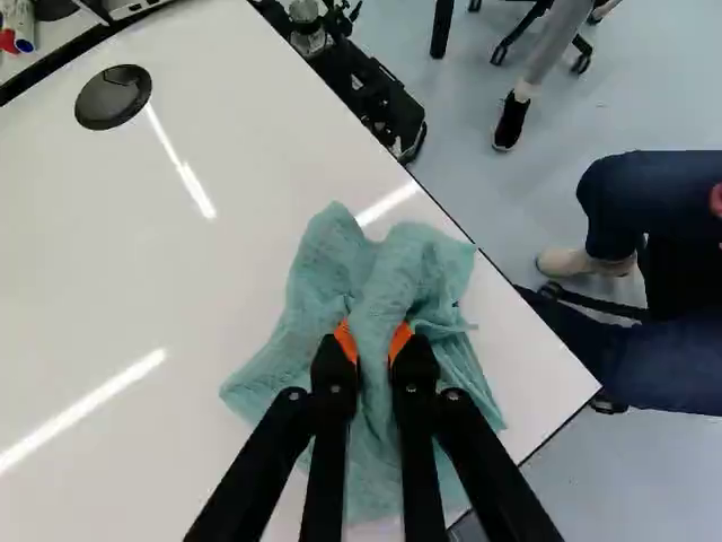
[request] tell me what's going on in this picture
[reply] a black gripper with orange tips is pinching a teal cloth on a shiny white table, with people's legs and chair parts visible over a pale floor on the right.
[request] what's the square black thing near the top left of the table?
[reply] it's actually round, not square, and looks like a black disc or cap set on the white surface.
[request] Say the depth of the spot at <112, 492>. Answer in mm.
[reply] about 188 mm
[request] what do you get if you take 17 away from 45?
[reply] 28
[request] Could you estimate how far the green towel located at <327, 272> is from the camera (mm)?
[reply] about 180 mm
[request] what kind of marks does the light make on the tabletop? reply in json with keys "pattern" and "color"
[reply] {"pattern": "streaks", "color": "white"}
